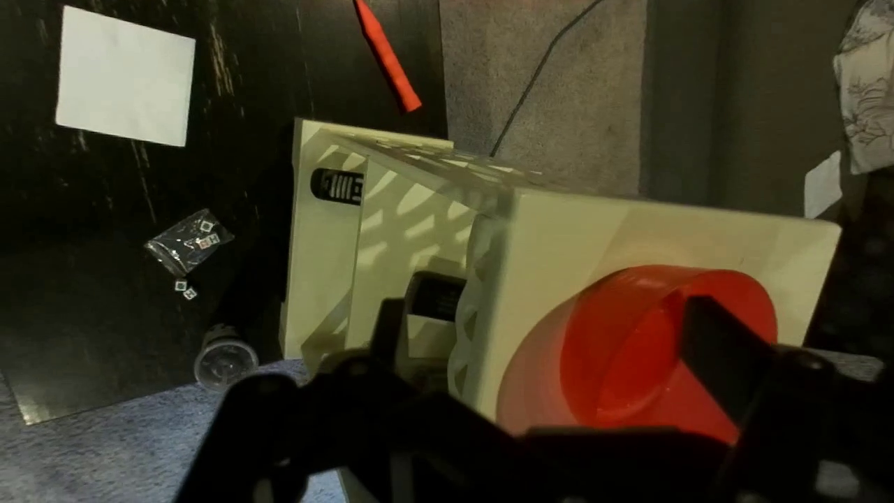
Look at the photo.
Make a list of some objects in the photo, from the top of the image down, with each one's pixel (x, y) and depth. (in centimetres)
1. red marker: [371, 27]; 89.2 cm
2. white square paper: [117, 77]; 77.9 cm
3. white paper scrap: [822, 189]; 174.7 cm
4. beige plastic shelf: [526, 243]; 24.7 cm
5. small clear plastic bag: [186, 244]; 87.8 cm
6. clear plastic cup: [224, 358]; 80.2 cm

